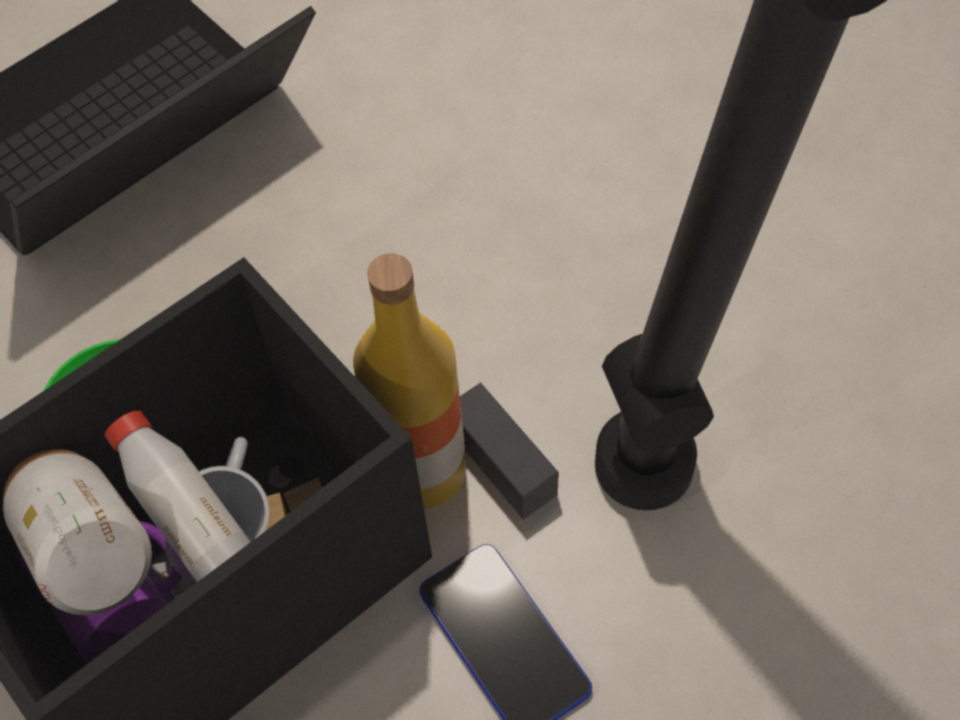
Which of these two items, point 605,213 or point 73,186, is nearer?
point 73,186

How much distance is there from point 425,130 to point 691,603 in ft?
1.80

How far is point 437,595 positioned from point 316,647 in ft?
0.34

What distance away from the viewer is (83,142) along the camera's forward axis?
129.8 cm

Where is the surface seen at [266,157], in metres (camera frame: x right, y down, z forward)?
(-0.213, -0.202, 1.296)

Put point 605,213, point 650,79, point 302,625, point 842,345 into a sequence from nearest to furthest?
point 302,625
point 842,345
point 605,213
point 650,79

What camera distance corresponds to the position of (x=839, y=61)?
4.380ft

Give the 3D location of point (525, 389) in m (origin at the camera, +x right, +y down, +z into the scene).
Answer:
(0.040, 0.026, 1.154)

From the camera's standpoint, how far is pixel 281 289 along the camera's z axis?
3.990 ft

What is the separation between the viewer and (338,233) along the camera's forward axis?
1246 millimetres

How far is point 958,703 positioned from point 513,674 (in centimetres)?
34.4

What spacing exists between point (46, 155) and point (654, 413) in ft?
2.28

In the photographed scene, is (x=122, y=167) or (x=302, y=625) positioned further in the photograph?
(x=122, y=167)

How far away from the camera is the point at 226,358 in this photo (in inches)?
40.37

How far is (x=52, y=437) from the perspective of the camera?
942 mm

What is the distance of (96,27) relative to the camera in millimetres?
1377

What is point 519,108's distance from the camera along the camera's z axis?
1.32m

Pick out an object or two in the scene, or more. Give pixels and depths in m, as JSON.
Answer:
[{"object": "bottle", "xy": [175, 496], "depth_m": 0.884}, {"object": "laptop", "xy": [112, 92], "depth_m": 1.330}]
